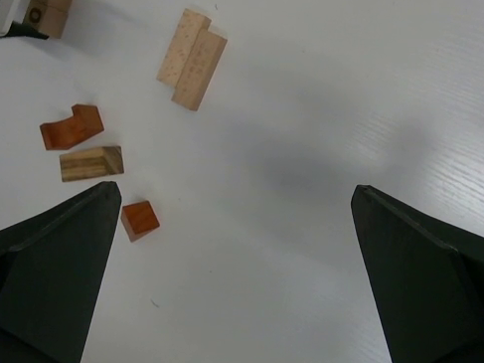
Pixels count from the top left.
[request] If a wipe transition reveals the image starting from the left edge, is the gripper revealed after or before the reddish-brown wood block at pixel (64, 134)?
[reply] After
[request] Sideways bump of the reddish-brown wood block at pixel (64, 134) with the gripper: leading edge is left or right, camera view?
[reply] Left
